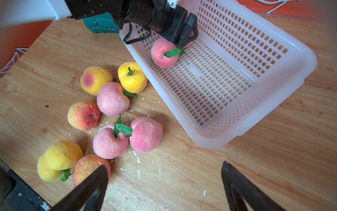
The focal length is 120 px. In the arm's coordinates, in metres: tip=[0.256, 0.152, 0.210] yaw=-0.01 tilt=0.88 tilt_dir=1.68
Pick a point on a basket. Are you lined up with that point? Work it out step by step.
Basket: pixel (301, 60)
Spot straight below the gripper: (177, 162)
Offset right in the image: about 0.239 m
Offset up in the image: about 0.164 m
Image right, in the arm's axes = (cos(yaw), sin(yaw)) = (cos(-0.01), sin(-0.01)) = (1.000, -0.010)
Image up, in the arm's axes = (-sin(yaw), cos(yaw)) = (0.010, 1.000)
Move = offset right * image right + offset up * image up = 0.239 * (1.000, -0.010) + 0.164 * (0.010, 1.000) = (0.241, 0.162) m
New position = tip + move = (0.256, 0.152) + (0.241, 0.162) = (0.497, 0.314) m
Length of the move = sqrt(0.241^2 + 0.162^2) = 0.290 m
Lined up (within 0.02 m)? 0.290 >= 0.02, so no
